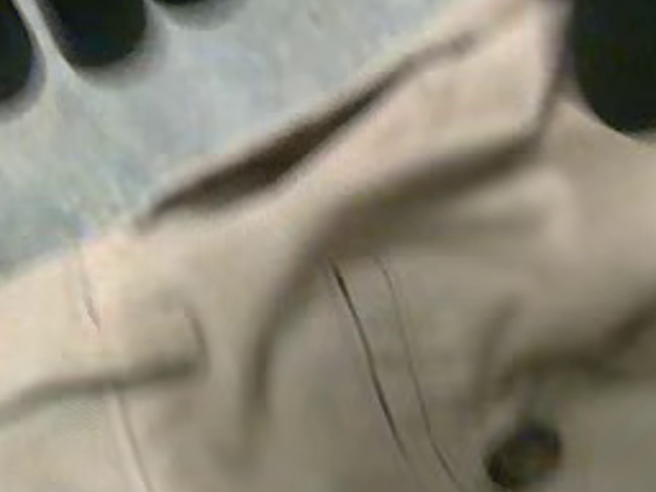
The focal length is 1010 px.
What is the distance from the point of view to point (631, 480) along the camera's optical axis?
0.587 feet

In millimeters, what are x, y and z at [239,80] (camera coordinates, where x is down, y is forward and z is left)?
(-80, 479, 43)

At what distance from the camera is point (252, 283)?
209 mm

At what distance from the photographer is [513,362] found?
21.8 centimetres

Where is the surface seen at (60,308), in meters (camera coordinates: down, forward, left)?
(0.014, 0.221, 0.059)

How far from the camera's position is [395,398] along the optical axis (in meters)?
0.211

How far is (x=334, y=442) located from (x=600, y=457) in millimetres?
48

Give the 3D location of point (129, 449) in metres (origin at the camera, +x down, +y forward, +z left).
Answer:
(0.038, 0.194, 0.038)

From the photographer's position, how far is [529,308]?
221 mm

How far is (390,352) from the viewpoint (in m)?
0.216

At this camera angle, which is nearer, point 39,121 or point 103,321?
point 103,321

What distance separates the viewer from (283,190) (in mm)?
232

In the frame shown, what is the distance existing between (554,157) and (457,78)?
3.5 cm

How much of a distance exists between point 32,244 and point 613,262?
343 millimetres

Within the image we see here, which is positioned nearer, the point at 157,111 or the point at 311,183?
the point at 311,183

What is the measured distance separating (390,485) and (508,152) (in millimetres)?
81

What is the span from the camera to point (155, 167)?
483mm

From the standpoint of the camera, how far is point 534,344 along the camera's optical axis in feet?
0.708

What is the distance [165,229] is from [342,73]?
26.1 centimetres

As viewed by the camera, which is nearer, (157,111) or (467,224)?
(467,224)

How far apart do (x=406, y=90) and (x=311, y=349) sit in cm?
8.3
